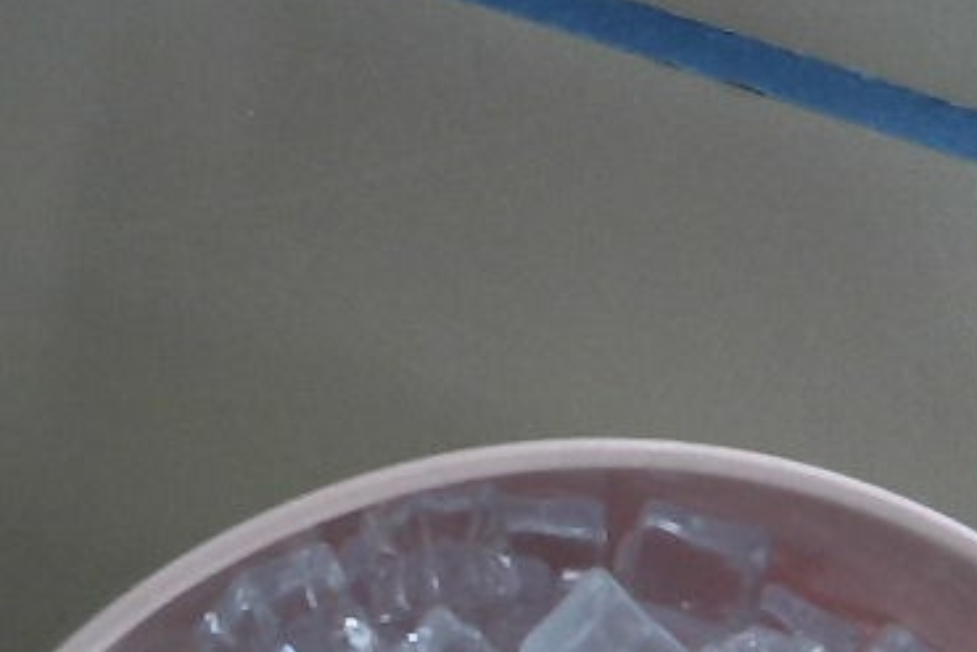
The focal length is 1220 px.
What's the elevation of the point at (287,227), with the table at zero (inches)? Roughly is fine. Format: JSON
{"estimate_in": 0}
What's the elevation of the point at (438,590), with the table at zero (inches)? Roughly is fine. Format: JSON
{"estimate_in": 2}
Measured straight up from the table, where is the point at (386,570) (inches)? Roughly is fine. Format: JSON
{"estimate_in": 2}
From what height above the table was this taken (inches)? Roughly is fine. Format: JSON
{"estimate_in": 10}
